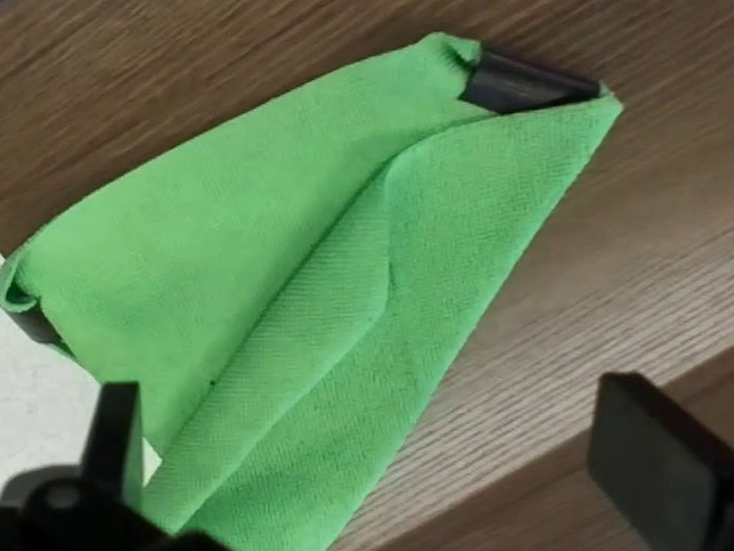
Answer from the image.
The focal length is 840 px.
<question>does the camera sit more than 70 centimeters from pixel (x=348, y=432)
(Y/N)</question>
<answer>N</answer>
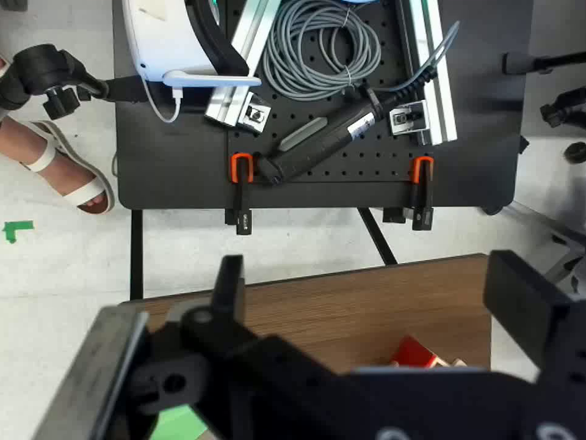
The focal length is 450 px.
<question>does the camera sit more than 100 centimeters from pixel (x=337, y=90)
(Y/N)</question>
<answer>N</answer>
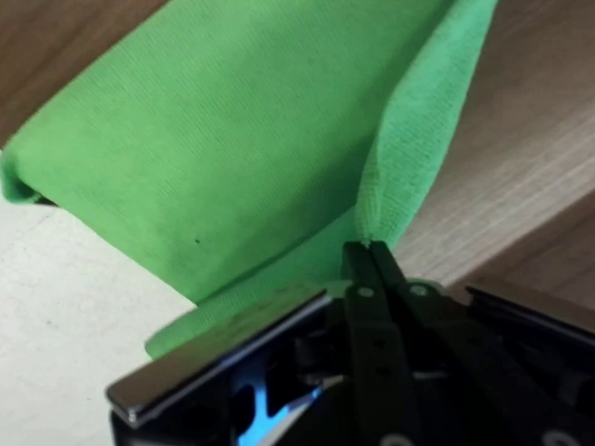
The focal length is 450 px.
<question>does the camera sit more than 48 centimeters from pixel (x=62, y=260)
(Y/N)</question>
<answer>Y</answer>
